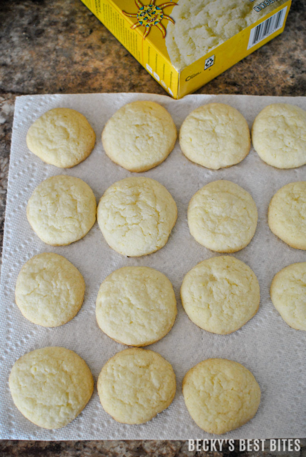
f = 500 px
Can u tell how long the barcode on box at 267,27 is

I make the barcode on box at 267,27 about 4.4 centimetres.

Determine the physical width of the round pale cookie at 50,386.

I'd estimate 5.9 centimetres.

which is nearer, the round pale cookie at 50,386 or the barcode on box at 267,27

The round pale cookie, I think.

